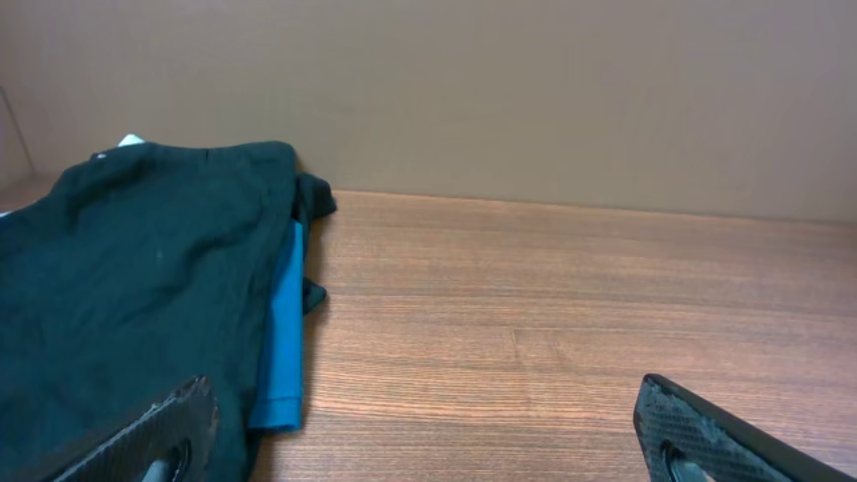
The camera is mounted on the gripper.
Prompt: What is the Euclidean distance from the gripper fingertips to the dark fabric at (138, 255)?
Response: The fingertips are 33.3 centimetres from the dark fabric at (138, 255).

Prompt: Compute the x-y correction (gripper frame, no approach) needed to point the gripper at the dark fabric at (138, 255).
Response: To center the dark fabric at (138, 255) on the tool axis, the gripper moves 22.8 centimetres to the left and 8.5 centimetres down.

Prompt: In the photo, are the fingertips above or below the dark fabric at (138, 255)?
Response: The fingertips appear below the dark fabric at (138, 255) in the photo.

